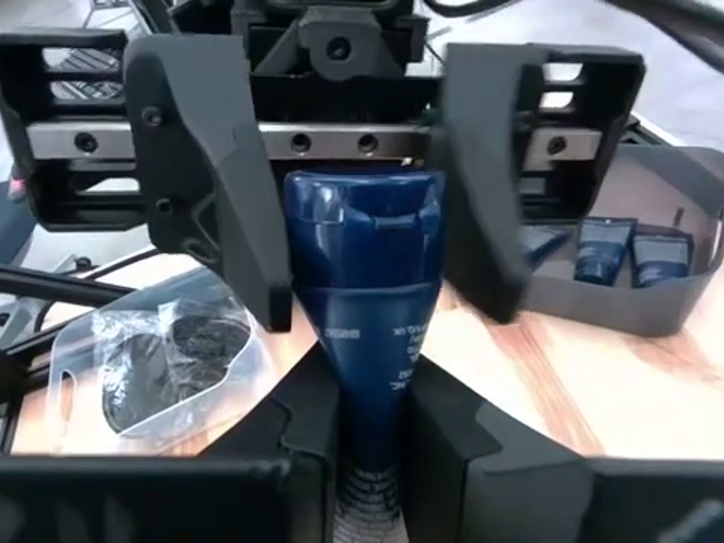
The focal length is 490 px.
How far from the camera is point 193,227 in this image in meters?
0.142

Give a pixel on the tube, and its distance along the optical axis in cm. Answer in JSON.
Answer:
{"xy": [364, 326], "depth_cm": 8.0}

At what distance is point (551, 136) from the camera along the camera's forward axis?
166 millimetres

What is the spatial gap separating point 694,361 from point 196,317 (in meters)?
0.417

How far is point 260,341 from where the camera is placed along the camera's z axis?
423 mm

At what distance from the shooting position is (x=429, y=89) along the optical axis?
5.83 inches

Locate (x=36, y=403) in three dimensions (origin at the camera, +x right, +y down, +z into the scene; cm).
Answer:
(-37.2, 15.1, 52.4)

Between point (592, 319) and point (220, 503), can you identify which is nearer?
point (220, 503)

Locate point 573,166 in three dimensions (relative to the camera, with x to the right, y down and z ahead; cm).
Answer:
(7.4, -3.7, 17.8)

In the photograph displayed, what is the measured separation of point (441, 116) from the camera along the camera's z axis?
12.5 cm

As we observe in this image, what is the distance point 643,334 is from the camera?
412 mm

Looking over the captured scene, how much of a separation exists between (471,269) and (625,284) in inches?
14.04

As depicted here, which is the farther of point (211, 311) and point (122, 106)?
point (211, 311)

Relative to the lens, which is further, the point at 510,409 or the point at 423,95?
the point at 510,409

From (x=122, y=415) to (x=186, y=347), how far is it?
0.083 metres

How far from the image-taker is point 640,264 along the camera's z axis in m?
0.400

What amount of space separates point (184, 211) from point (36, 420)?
0.510 m

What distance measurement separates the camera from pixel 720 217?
0.386 m
